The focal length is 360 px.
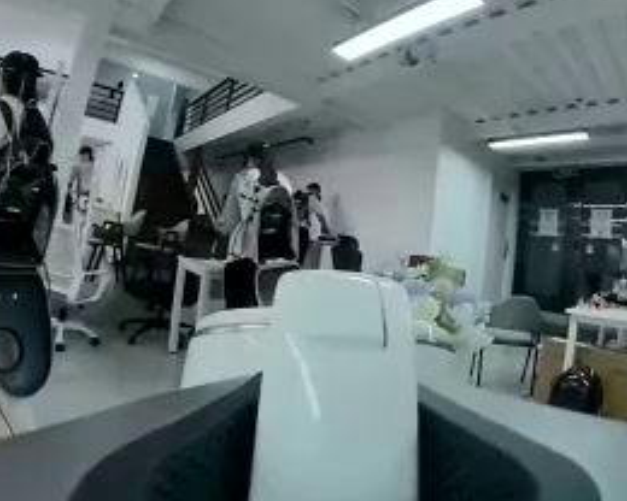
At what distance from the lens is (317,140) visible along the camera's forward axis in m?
5.235

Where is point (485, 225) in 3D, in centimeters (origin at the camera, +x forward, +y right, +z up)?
(455.1, 229.3, 30.5)

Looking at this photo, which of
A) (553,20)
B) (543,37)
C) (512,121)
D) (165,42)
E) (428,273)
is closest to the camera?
(428,273)

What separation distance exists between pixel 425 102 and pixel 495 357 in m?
2.881

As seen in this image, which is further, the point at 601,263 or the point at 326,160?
the point at 326,160

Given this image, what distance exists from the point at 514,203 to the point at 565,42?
2892mm

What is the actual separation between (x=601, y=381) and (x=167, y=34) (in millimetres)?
4263

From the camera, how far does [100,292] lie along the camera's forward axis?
7.907ft

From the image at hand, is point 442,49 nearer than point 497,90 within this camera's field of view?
Yes

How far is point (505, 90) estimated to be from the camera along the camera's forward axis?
10.594ft

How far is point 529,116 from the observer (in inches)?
144.96

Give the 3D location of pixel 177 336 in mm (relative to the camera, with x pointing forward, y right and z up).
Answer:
(2684, -1033, -665)

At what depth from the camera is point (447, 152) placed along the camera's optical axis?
3.985 meters

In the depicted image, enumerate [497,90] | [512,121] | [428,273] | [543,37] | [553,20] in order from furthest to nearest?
[512,121] → [497,90] → [543,37] → [553,20] → [428,273]

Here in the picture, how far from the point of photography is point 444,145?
12.948 feet

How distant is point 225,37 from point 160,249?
209.6 centimetres

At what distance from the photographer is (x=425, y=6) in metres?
1.725

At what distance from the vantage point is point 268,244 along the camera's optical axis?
6.743ft

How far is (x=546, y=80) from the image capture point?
9.450 ft

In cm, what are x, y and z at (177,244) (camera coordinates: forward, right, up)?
(334.5, -129.1, 4.2)

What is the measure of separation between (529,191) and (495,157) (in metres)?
0.776

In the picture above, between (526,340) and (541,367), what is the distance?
0.375 m

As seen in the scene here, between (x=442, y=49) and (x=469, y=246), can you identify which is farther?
(x=469, y=246)
